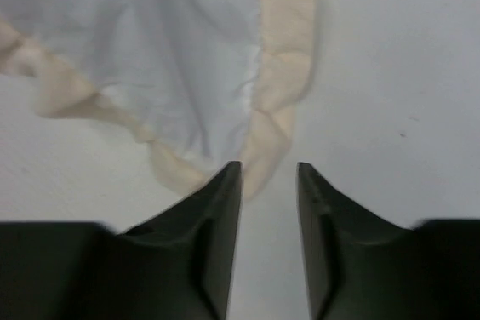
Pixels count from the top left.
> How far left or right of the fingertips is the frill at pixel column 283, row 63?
Right: 1.1 cm.
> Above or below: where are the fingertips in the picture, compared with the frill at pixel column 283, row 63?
Below.
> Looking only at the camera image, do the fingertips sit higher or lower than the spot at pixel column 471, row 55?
Lower.
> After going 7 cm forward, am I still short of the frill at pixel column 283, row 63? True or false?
True.
